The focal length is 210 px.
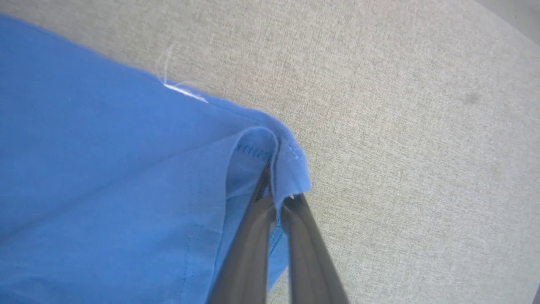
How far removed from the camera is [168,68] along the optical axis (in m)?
0.129

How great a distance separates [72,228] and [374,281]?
20.2cm

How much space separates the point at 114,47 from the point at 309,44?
0.412 ft

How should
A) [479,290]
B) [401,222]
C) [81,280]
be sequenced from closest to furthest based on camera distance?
[81,280], [401,222], [479,290]

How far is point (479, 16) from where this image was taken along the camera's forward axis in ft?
0.590

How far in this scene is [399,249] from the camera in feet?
0.505

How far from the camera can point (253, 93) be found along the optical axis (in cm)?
13.7

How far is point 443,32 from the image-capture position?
0.166m

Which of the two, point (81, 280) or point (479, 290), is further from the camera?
point (479, 290)

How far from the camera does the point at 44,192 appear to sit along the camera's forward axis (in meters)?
0.116

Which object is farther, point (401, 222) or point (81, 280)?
point (401, 222)

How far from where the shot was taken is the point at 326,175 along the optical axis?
0.143 m

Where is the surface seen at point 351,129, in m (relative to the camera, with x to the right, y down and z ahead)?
(0.057, -0.015, 0.147)

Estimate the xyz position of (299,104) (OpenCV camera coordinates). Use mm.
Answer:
(19, -32, 141)

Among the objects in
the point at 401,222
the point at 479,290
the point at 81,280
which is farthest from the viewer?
the point at 479,290

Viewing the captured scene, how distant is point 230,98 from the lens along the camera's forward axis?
13.4cm

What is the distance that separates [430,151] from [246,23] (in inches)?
6.45

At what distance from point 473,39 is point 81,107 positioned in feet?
0.984

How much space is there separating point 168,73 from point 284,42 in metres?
0.079

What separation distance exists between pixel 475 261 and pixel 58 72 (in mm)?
333

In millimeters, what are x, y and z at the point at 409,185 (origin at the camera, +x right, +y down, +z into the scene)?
(103, 26, 154)

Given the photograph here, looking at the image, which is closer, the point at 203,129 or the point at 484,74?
the point at 203,129

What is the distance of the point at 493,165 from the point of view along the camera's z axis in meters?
0.170
